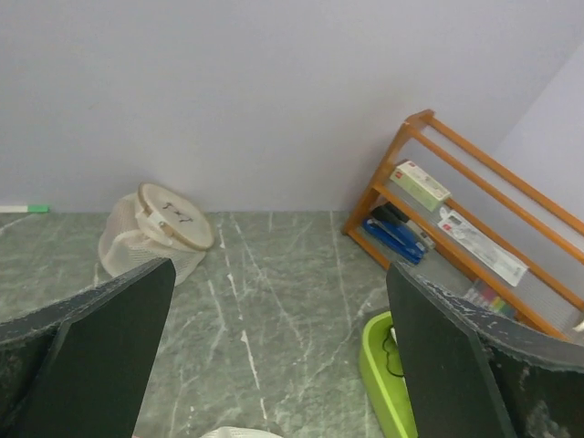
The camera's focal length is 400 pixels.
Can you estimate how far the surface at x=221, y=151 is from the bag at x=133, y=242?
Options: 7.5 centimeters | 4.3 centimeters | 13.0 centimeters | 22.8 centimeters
22.8 centimeters
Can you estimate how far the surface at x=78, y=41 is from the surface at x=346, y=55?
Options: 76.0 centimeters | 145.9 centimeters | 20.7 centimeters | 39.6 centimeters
39.6 centimeters
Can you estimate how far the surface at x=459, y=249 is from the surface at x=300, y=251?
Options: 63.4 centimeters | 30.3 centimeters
30.3 centimeters
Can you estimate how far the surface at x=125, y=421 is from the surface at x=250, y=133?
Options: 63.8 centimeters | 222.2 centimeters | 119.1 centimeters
63.8 centimeters
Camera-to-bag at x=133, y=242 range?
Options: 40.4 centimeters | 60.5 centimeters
60.5 centimeters
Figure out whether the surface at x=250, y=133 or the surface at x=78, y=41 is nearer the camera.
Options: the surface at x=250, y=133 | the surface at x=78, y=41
the surface at x=78, y=41
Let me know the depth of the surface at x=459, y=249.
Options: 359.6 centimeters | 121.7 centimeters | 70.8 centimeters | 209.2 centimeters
70.8 centimeters
